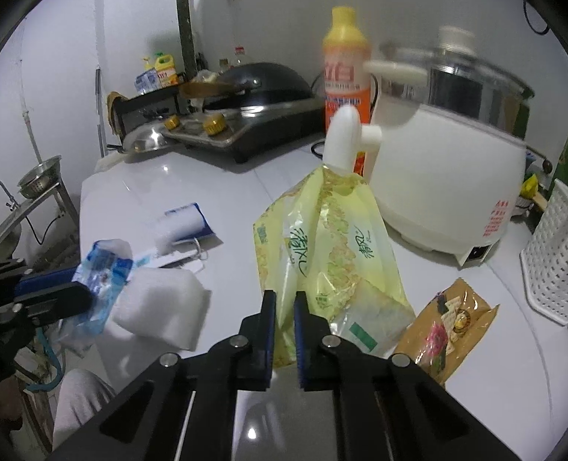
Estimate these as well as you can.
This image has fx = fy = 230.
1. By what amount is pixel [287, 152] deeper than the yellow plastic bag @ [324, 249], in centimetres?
29.6
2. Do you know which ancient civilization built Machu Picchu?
The Inca
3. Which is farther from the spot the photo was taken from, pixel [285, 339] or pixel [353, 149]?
pixel [353, 149]
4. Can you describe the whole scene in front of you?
I'm looking at a cluttered white tabletop with a crumpled pale yellow plastic bag in the middle and a brown packet to its right. Behind them are a large white cooker and a tall bottle, with a stove and a dark wok farther back. Black gripper fingers reach in from the bottom, and another dark gripper is at the left.
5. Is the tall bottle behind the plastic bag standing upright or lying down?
The bottle is standing upright.
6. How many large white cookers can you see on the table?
Just one
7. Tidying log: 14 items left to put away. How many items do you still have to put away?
I still have 14 items to put away.
